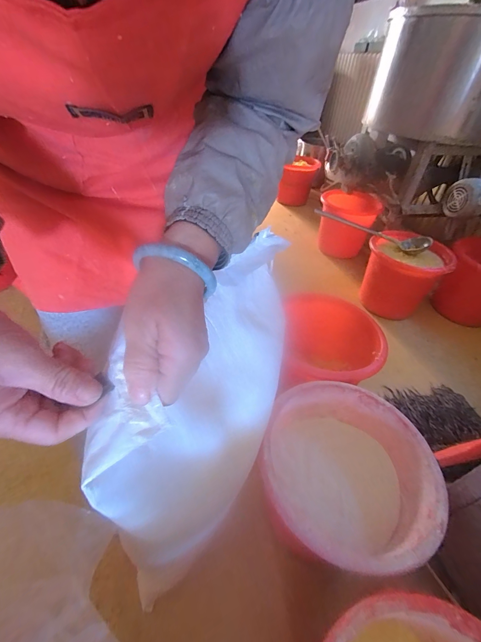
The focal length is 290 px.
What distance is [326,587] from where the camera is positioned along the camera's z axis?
630 millimetres

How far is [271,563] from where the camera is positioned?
65.5 centimetres

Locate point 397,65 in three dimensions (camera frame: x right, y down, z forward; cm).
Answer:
(63.5, -103.5, 117.6)

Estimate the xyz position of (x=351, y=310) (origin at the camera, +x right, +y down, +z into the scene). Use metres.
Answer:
(0.337, -0.031, 0.878)

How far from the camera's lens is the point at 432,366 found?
1.114 metres

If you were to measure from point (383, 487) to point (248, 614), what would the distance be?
38.5 centimetres

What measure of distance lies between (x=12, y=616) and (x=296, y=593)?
57.5 centimetres

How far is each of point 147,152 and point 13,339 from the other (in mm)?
296

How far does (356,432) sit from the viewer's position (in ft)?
2.226

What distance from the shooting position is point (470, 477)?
0.518 meters

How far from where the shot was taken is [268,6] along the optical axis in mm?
181

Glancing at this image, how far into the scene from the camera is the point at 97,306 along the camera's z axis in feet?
1.495

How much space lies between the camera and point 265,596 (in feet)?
2.031

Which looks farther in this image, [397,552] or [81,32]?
[397,552]

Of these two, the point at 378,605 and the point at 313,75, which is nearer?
the point at 313,75

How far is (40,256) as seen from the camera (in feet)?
1.321

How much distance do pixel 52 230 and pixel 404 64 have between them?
1.474 meters

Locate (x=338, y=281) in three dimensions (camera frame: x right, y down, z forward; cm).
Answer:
(51.9, -21.0, 153.7)

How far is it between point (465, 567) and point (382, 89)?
5.348 ft

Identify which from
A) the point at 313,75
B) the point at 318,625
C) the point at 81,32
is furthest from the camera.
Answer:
the point at 318,625

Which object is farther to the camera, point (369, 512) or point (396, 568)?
point (369, 512)

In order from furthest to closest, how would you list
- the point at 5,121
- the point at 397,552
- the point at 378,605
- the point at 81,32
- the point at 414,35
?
1. the point at 414,35
2. the point at 397,552
3. the point at 378,605
4. the point at 5,121
5. the point at 81,32

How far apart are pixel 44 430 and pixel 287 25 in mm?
305
